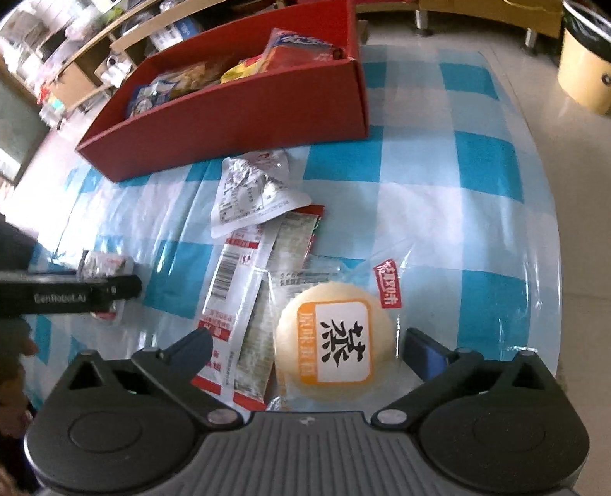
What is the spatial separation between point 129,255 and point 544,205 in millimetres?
346

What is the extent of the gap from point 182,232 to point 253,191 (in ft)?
0.236

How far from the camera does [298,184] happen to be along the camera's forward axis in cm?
20.5

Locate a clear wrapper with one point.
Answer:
(335, 346)

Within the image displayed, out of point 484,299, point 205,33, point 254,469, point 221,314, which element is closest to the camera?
point 254,469

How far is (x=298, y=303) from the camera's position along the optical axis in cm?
11.9

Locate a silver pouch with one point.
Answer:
(252,191)

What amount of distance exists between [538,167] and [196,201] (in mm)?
289

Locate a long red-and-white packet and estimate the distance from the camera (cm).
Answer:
[231,290], 17.6 cm

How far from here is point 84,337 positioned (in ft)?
0.683

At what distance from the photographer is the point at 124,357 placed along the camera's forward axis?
18.7 centimetres

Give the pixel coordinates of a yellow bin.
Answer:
(587,69)

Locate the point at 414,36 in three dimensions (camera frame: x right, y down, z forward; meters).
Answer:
(0.338, -0.673, 0.682)

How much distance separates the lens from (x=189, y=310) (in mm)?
188

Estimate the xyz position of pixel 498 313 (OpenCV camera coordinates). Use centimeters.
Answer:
(11.3, 3.7, 13.8)

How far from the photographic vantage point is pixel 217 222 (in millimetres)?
185

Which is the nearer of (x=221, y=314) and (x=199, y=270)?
(x=221, y=314)

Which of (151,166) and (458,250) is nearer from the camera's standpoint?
(458,250)

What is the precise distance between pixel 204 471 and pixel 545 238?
22.6cm

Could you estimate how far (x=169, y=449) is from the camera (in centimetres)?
4.0

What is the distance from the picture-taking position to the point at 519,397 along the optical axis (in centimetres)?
5.0
